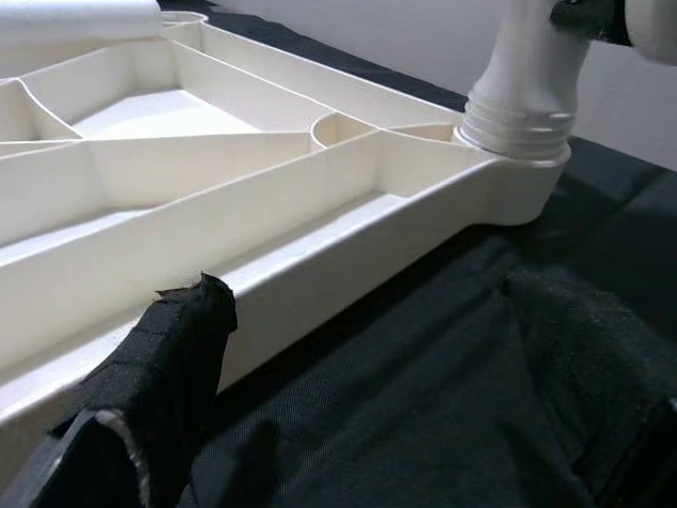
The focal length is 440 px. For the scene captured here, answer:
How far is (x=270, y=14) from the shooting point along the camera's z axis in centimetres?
67.2

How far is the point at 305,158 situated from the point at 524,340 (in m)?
0.13

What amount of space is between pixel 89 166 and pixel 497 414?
20.5 centimetres

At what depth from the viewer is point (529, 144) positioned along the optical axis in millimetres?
214

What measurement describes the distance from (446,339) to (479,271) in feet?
0.17

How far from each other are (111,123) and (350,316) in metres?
0.23

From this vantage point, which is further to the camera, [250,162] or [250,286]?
[250,162]

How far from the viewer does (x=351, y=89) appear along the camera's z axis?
29.0 centimetres

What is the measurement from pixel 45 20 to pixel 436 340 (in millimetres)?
335

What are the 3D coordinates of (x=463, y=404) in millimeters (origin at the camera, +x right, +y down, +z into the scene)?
(43, 52, 147)

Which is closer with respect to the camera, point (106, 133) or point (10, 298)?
point (10, 298)

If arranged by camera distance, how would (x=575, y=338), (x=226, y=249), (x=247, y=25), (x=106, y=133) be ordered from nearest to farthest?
(x=575, y=338)
(x=226, y=249)
(x=106, y=133)
(x=247, y=25)

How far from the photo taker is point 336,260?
14.6 cm

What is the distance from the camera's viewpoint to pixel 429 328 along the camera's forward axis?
0.576 ft

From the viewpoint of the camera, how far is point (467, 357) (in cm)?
16.5

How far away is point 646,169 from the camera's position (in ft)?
1.03

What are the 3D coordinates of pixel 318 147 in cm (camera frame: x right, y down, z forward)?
(-1.0, -5.4, 22.0)

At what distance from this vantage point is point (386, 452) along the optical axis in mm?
132

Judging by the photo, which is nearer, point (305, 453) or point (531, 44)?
point (305, 453)

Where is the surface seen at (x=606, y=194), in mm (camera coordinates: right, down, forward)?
(174, -39, 278)

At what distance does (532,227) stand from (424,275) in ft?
0.28

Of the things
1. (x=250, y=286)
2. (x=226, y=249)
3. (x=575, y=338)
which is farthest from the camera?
(x=226, y=249)

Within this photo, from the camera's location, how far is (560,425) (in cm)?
7.7
